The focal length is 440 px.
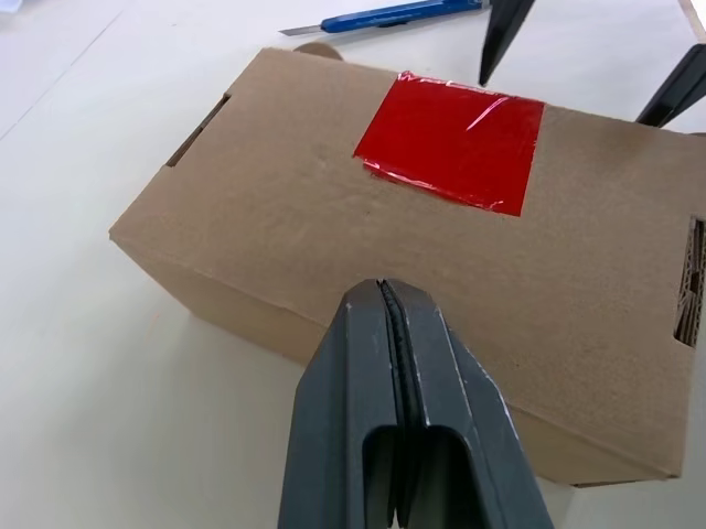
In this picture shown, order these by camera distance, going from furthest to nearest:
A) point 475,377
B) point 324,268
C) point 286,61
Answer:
point 286,61 > point 324,268 > point 475,377

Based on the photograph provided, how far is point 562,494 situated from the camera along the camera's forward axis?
0.361 feet

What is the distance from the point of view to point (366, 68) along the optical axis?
13.9cm

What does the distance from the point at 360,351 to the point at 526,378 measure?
0.039 m

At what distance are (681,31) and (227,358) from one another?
0.885 feet

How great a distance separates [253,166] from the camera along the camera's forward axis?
121mm

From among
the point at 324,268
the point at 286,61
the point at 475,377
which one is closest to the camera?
the point at 475,377

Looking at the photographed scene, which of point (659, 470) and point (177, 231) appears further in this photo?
point (177, 231)

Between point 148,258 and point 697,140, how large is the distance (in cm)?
15.1

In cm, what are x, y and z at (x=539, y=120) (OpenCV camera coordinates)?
(5.3, -4.1, 12.2)

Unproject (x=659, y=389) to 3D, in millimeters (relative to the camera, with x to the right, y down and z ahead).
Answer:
(60, 24, 83)

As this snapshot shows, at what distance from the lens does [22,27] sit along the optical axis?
330 millimetres

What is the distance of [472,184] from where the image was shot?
113 mm

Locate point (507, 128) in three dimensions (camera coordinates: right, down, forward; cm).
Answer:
(4.4, -3.9, 12.2)

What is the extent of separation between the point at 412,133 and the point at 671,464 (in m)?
0.096

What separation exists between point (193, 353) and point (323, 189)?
0.076 m

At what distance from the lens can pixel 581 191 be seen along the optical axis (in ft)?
0.363

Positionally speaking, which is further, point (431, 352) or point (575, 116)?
point (575, 116)

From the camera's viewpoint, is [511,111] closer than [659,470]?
No

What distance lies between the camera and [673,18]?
0.227 metres

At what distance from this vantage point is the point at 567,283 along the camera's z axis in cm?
9.8

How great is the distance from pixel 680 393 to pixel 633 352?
1.1 cm

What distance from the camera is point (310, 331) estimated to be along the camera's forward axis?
10.5 cm
